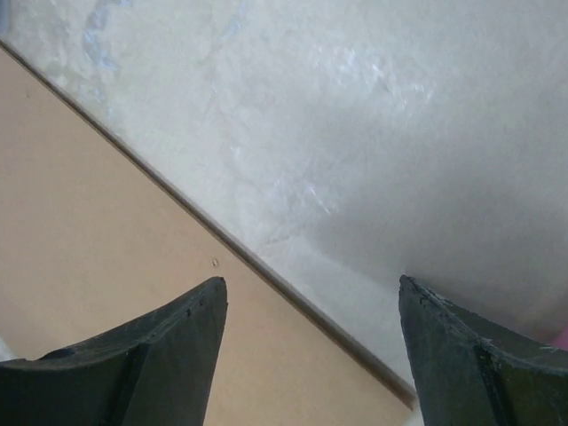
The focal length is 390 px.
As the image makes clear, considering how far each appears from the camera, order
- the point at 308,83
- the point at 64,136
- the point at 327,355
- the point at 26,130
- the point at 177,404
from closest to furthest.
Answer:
the point at 177,404, the point at 308,83, the point at 327,355, the point at 64,136, the point at 26,130

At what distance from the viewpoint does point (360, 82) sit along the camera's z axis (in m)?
0.136

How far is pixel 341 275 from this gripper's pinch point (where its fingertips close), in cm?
2.0

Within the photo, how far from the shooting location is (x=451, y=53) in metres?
0.117

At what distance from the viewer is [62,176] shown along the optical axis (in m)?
0.270

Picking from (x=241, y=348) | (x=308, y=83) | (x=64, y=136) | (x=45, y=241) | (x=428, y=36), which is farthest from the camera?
(x=45, y=241)

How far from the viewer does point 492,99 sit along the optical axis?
0.114 metres

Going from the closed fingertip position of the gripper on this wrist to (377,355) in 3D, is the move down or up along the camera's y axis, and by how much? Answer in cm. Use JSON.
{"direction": "down", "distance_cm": 3.3}

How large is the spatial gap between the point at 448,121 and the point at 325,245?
0.070 m

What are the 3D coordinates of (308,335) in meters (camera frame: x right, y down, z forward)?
(0.012, 0.058, 0.182)

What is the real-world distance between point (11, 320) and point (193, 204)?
1.028 ft

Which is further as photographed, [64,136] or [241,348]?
[64,136]

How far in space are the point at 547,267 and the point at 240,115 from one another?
0.431 feet

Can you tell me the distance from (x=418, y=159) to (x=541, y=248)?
0.049 m

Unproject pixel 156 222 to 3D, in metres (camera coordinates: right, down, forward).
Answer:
(-0.072, 0.005, 0.225)

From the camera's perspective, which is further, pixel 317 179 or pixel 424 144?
pixel 317 179

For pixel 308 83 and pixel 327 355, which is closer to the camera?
pixel 308 83

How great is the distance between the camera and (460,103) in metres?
0.119

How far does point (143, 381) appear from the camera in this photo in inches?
3.08

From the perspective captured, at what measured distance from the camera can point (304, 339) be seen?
18.4 centimetres

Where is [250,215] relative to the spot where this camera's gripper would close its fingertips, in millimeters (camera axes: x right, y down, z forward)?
(-26, -27, 36)

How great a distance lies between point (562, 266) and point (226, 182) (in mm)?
139

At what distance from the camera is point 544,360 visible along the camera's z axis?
2.50 inches

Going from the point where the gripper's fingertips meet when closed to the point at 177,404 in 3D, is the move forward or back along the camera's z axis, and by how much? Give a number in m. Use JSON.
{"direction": "back", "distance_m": 0.052}

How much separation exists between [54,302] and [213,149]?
23.6cm

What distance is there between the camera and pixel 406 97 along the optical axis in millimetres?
128

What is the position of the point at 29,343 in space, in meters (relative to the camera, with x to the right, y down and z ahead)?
(-0.244, 0.125, 0.387)
